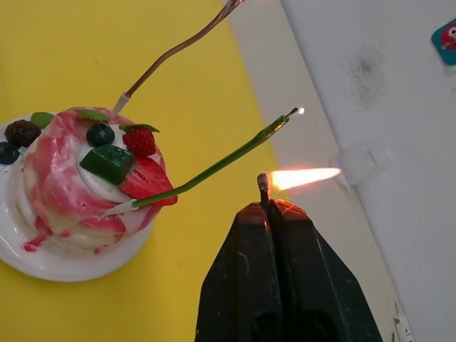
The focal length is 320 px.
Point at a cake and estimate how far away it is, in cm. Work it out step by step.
Location: (90, 160)
Opposite edges: (11, 201), (160, 153)
Span in the image = sqrt((160 - 11)^2 + (201 - 153)^2) = 157 px
Physical span: about 9.2 cm
Depth = focal length * physical span / span in the image = 320 * 9.2 / 157 = 18.8 cm
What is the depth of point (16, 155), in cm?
20.4
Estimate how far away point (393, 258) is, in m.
0.617
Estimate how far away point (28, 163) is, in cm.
18.0
